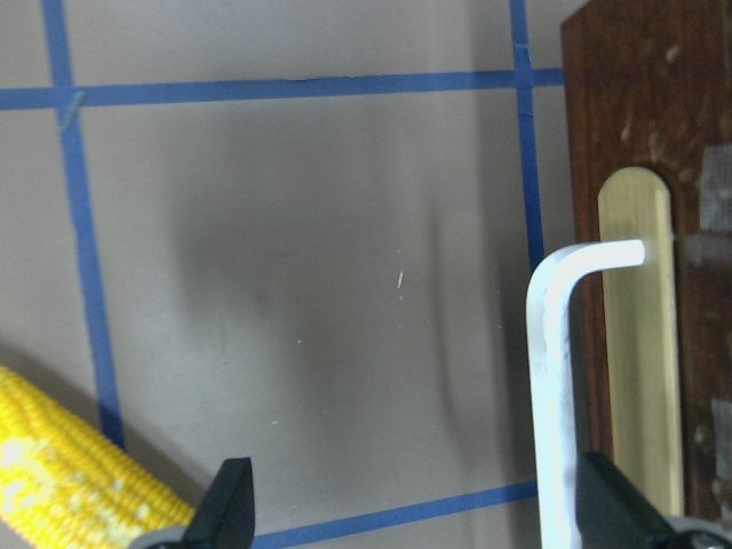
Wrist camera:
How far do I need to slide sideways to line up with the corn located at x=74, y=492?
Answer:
13.8cm to the left
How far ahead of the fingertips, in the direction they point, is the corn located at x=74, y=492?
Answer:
Approx. 6.0cm
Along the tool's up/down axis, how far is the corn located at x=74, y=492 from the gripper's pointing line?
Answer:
4.2cm down
